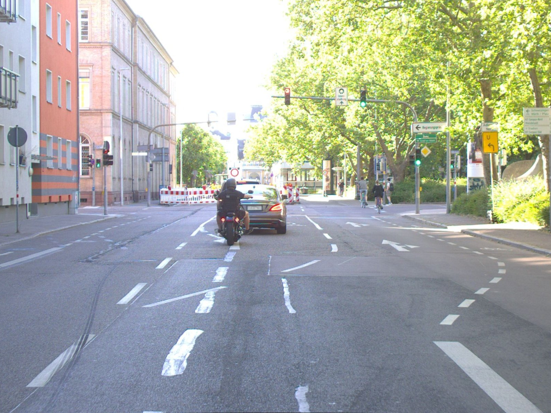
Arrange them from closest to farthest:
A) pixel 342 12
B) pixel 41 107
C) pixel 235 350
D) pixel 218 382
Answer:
pixel 218 382
pixel 235 350
pixel 342 12
pixel 41 107

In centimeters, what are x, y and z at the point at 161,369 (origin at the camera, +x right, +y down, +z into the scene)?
(-93, 133, 969)

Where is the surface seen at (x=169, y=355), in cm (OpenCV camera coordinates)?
(-93, 131, 1042)

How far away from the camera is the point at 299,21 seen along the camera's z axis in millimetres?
47438

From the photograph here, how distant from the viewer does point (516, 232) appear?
112 feet

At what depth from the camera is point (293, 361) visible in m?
10.3

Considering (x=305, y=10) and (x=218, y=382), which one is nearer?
(x=218, y=382)

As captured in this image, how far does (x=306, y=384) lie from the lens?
29.4 feet

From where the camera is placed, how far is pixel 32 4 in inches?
1758

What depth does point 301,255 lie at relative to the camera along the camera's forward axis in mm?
24220

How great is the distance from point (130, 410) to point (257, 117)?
231ft

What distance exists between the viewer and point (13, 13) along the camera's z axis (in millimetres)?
36047

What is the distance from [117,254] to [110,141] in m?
49.5

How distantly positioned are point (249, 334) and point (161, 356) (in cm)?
176

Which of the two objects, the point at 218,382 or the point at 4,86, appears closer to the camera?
the point at 218,382

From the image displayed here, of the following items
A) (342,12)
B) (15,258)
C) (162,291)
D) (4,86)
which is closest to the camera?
(162,291)

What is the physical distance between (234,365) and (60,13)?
4254 centimetres

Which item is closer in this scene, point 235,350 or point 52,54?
point 235,350

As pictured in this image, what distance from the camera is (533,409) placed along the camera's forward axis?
8094mm

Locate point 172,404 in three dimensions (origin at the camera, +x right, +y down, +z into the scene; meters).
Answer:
(-0.71, 1.36, 8.15)

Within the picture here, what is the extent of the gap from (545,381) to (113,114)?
66612 mm

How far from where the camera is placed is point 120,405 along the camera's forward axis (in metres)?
8.12

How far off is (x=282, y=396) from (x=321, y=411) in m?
0.57
